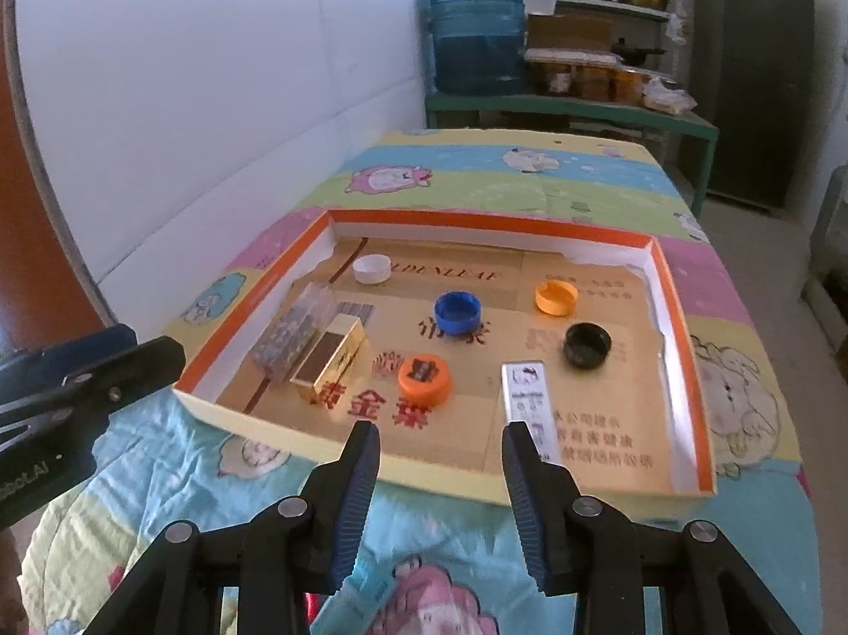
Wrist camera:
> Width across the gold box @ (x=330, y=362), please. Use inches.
approximately 1.0 inches
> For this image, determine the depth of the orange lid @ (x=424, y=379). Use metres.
approximately 0.221 metres
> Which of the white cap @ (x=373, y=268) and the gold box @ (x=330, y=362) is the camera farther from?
the white cap
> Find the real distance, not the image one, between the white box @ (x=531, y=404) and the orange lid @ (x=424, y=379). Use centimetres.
approximately 6.1 centimetres
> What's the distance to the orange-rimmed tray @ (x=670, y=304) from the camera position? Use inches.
approximately 9.4 inches
